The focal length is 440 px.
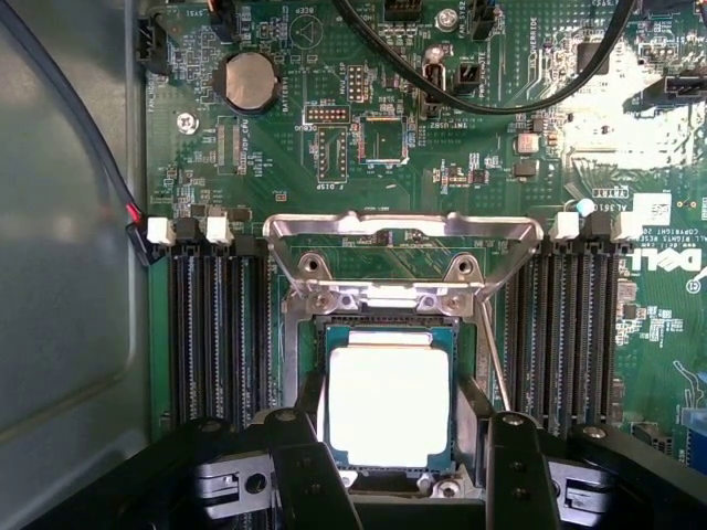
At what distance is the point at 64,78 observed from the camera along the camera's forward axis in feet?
0.40

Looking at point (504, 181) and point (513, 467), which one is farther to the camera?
point (504, 181)

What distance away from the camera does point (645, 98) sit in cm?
15.3

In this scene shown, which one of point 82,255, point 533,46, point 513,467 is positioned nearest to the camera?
point 513,467

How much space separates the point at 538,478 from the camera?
81 mm

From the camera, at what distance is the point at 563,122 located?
15.6 cm

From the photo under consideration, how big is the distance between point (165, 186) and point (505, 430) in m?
0.14

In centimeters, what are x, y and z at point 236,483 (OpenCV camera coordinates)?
(-2.5, 4.7, 9.4)

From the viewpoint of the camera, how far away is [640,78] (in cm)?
15.4

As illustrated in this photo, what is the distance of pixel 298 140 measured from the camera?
0.16 meters

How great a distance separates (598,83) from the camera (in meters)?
0.15

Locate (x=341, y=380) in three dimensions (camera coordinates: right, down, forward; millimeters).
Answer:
(-4, 38, 148)

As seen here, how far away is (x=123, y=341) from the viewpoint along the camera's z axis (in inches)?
6.14

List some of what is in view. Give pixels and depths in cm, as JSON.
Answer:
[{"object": "open socket", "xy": [323, 331], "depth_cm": 16.0}, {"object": "cpu", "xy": [389, 403], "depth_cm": 14.7}, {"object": "green motherboard", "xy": [333, 154], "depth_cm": 16.1}]

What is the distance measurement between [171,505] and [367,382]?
7.5cm

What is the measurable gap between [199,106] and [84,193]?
5.4 centimetres

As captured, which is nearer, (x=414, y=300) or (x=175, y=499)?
(x=175, y=499)
